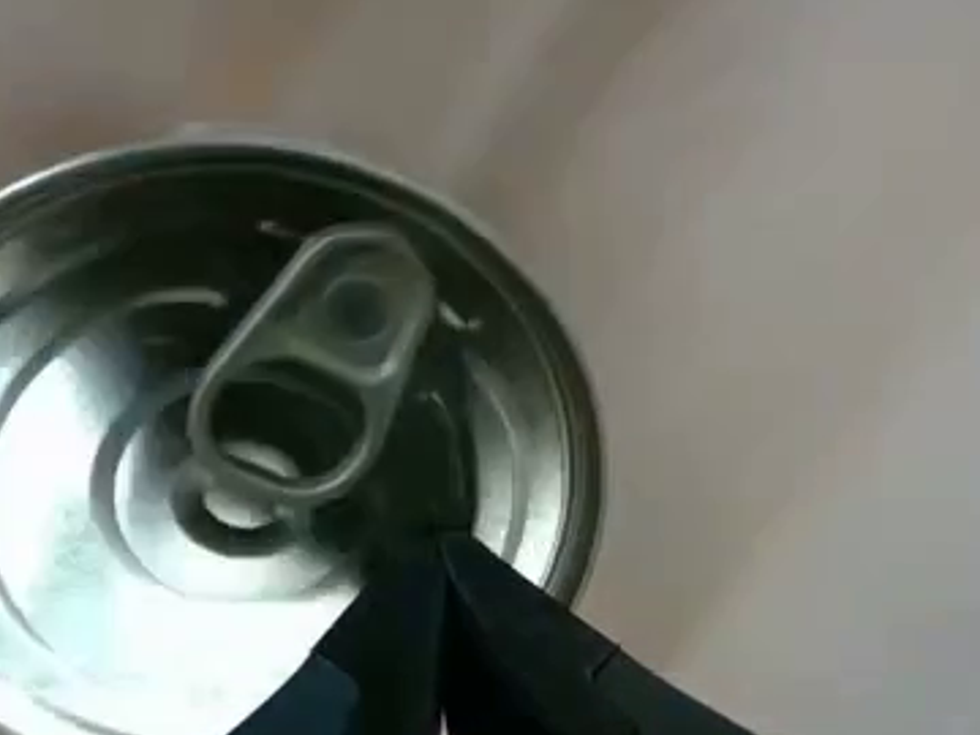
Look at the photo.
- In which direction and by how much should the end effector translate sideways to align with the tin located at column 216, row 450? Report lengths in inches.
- My estimate is 1.3 inches left.
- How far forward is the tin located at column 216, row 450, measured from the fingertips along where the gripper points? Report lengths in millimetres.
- About 23 millimetres.
